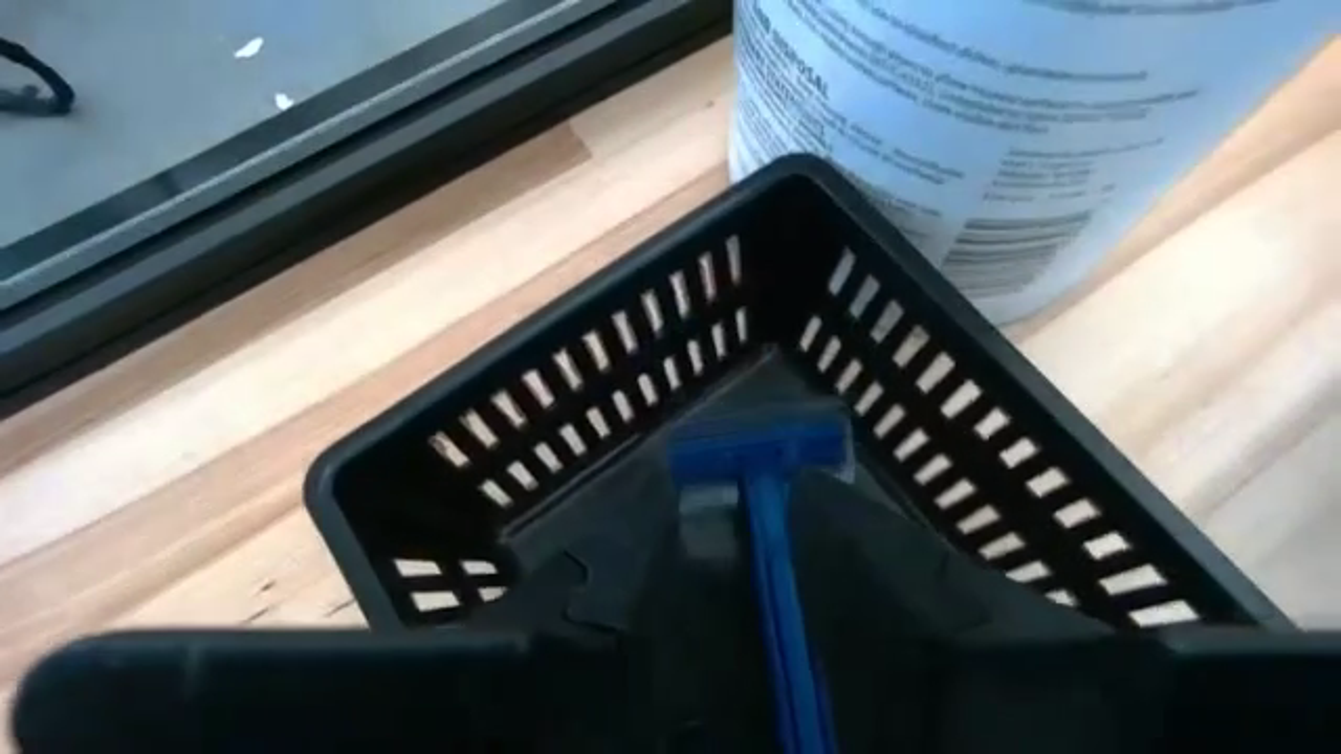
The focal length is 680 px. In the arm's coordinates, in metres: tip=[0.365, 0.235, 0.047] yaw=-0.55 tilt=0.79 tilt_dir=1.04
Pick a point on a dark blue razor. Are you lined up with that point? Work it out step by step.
Dark blue razor: pixel (765, 547)
Spot straight below the gripper: (727, 555)
Error right in the picture ≈ 0.007 m
Error up in the picture ≈ 0.000 m
Picture right, in the arm's axes = (cos(yaw), sin(yaw)) = (cos(-0.55), sin(-0.55)) = (0.853, -0.523)
Picture up, in the arm's axes = (-sin(yaw), cos(yaw)) = (0.523, 0.853)
Move = error right · picture right + error up · picture up = 0.007 · (0.853, -0.523) + 0.000 · (0.523, 0.853) = (0.006, -0.004) m
Goal = tip + move = (0.365, 0.235) + (0.006, -0.004) = (0.371, 0.231) m
Distance to move = √(0.006² + (-0.004)²) = 0.007 m
Lined up (within 0.02 m)? 0.007 < 0.02, so yes
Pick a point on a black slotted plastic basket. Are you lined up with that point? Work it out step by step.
Black slotted plastic basket: pixel (627, 438)
Spot straight below the gripper: (727, 555)
Error right in the picture ≈ -0.023 m
Error up in the picture ≈ 0.027 m
Picture right, in the arm's axes = (cos(yaw), sin(yaw)) = (cos(-0.55), sin(-0.55)) = (0.853, -0.523)
Picture up, in the arm's axes = (-sin(yaw), cos(yaw)) = (0.523, 0.853)
Move = error right · picture right + error up · picture up = -0.023 · (0.853, -0.523) + 0.027 · (0.523, 0.853) = (-0.005, 0.035) m
Goal = tip + move = (0.365, 0.235) + (-0.005, 0.035) = (0.360, 0.270) m
Distance to move = √((-0.005)² + 0.035²) = 0.035 m
Lined up (within 0.02 m)? 0.035 ≥ 0.02, so no
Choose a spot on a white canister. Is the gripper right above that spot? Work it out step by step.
White canister: pixel (1006, 105)
Spot straight below the gripper: (727, 555)
Error right in the picture ≈ 0.041 m
Error up in the picture ≈ 0.052 m
Picture right, in the arm's axes = (cos(yaw), sin(yaw)) = (cos(-0.55), sin(-0.55)) = (0.853, -0.523)
Picture up, in the arm's axes = (-sin(yaw), cos(yaw)) = (0.523, 0.853)
Move = error right · picture right + error up · picture up = 0.041 · (0.853, -0.523) + 0.052 · (0.523, 0.853) = (0.062, 0.023) m
Goal = tip + move = (0.365, 0.235) + (0.062, 0.023) = (0.427, 0.258) m
Distance to move = √(0.062² + 0.023²) = 0.066 m
Lined up (within 0.02 m)? 0.066 ≥ 0.02, so no
